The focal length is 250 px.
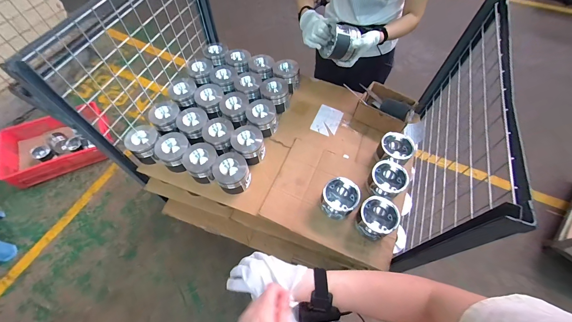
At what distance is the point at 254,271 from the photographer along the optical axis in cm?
47.2

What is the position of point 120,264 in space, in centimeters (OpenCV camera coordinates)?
(-93.1, 58.1, 142.9)

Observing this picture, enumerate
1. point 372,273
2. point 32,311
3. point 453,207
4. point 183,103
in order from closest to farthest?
point 372,273
point 453,207
point 183,103
point 32,311

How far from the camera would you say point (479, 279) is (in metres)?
1.382

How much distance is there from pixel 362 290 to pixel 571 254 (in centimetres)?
143.9

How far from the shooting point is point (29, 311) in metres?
1.296

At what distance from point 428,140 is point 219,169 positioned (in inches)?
28.51

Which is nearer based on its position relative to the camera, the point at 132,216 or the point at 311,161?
the point at 311,161

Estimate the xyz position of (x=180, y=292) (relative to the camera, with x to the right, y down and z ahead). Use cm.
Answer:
(-56.7, 70.3, 136.0)

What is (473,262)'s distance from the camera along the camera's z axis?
55.29 inches

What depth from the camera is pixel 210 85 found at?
3.366 ft

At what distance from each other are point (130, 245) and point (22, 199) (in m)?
0.798

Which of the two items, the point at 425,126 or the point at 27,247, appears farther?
the point at 27,247

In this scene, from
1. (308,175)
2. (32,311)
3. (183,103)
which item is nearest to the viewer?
(308,175)

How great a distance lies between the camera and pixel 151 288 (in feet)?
4.518

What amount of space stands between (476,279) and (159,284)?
68.18 inches

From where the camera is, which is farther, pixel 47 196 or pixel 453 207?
pixel 47 196

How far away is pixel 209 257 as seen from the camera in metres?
1.443

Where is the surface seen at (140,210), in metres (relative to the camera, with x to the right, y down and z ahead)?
(-0.898, 0.302, 1.563)

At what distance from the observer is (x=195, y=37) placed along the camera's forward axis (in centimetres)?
105.5

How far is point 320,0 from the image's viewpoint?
1153 millimetres

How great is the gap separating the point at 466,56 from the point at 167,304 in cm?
168.2

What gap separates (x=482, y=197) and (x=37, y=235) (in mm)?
2178
